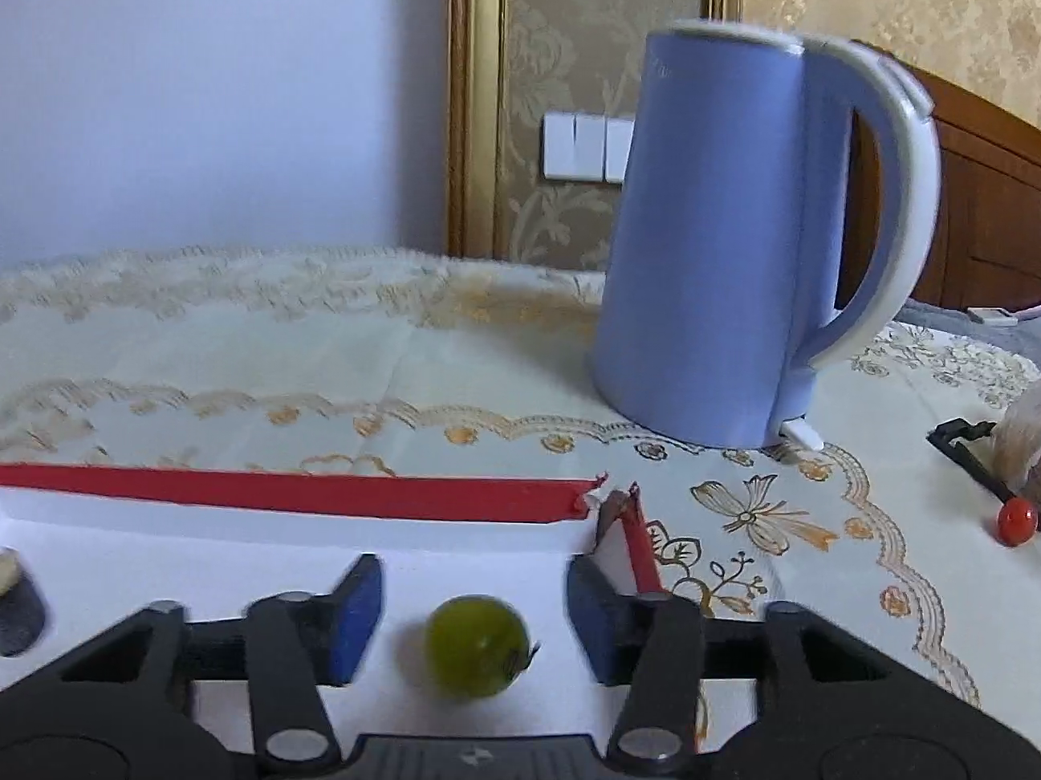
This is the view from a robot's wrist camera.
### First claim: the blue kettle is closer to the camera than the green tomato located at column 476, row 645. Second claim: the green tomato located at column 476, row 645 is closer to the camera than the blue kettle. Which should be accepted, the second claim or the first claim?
The second claim

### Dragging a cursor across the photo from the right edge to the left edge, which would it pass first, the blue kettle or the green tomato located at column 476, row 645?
The blue kettle

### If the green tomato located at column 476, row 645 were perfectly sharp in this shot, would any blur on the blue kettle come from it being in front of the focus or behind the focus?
Behind the focus

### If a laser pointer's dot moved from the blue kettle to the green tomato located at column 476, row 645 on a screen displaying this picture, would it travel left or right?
Left

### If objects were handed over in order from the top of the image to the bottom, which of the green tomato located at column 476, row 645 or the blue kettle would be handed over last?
The green tomato

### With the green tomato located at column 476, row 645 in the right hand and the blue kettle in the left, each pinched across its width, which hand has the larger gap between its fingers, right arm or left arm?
Left arm

